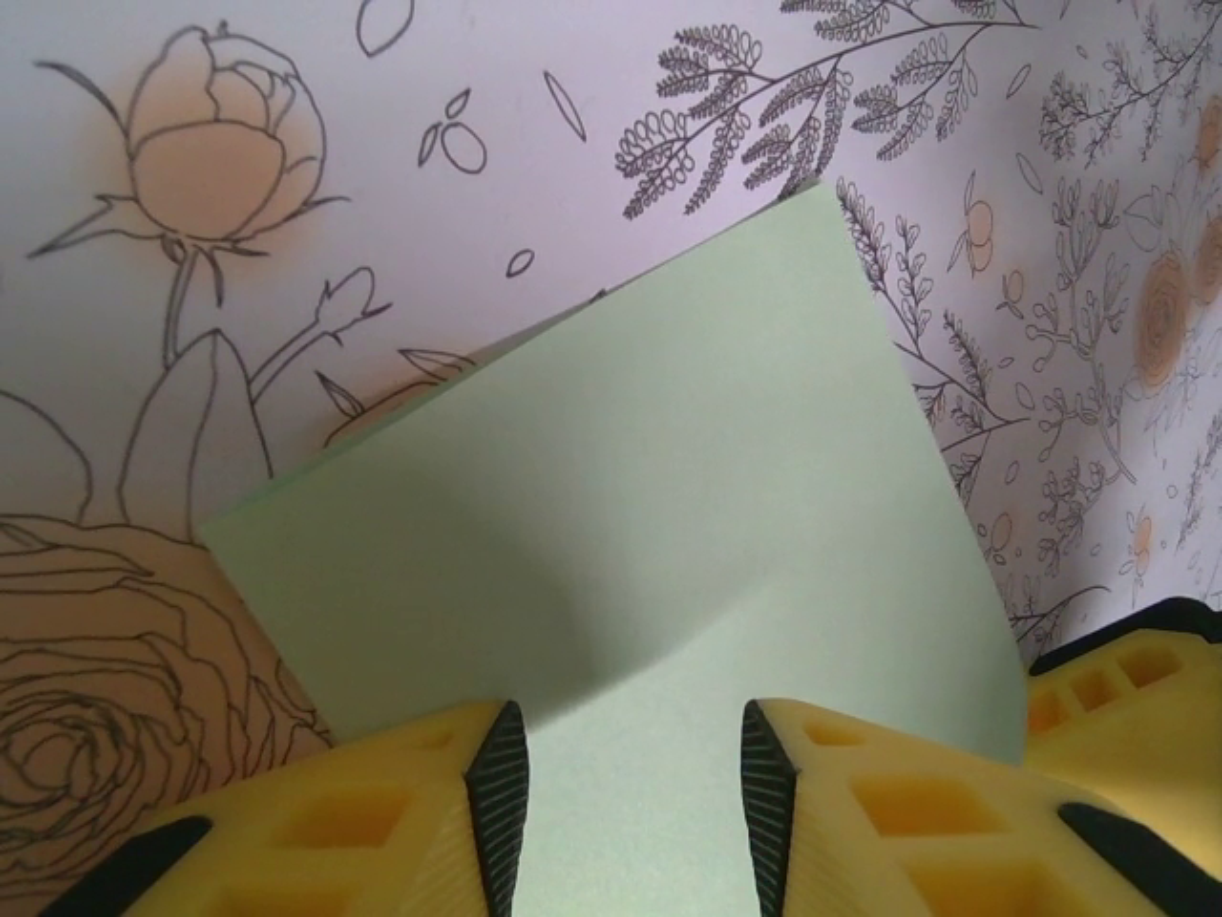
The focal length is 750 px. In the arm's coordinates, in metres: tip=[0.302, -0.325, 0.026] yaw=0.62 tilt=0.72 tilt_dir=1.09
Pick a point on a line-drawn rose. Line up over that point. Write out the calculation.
Line-drawn rose: pixel (146, 696)
Going straight down, the gripper lands at: (591, 707)
Offset right in the picture ≈ -0.050 m
Offset up in the picture ≈ 0.016 m
Picture right, in the arm's axes = (cos(yaw), sin(yaw)) = (cos(0.62), sin(0.62)) = (0.814, 0.581)
Picture up, in the arm's axes = (-sin(yaw), cos(yaw)) = (-0.581, 0.814)
Move = offset right × picture right + offset up × picture up = -0.050 × (0.814, 0.581) + 0.016 × (-0.581, 0.814) = (-0.050, -0.016) m
New position = tip + move = (0.302, -0.325) + (-0.050, -0.016) = (0.252, -0.341) m
Distance to move = √((-0.050)² + (-0.016)²) = 0.052 m
Lined up before the move (within 0.02 m)? 0.052 ≥ 0.02, so no
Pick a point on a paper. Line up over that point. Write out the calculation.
Paper: pixel (655, 524)
Going straight down, the gripper lands at: (591, 707)
Offset right in the picture ≈ 0.012 m
Offset up in the picture ≈ 0.023 m
Picture right, in the arm's axes = (cos(yaw), sin(yaw)) = (cos(0.62), sin(0.62)) = (0.814, 0.581)
Picture up, in the arm's axes = (-sin(yaw), cos(yaw)) = (-0.581, 0.814)
Move = offset right × picture right + offset up × picture up = 0.012 × (0.814, 0.581) + 0.023 × (-0.581, 0.814) = (-0.004, 0.026) m
New position = tip + move = (0.302, -0.325) + (-0.004, 0.026) = (0.298, -0.299) m
Distance to move = √((-0.004)² + 0.026²) = 0.026 m
Lined up before the move (within 0.02 m)? 0.026 ≥ 0.02, so no
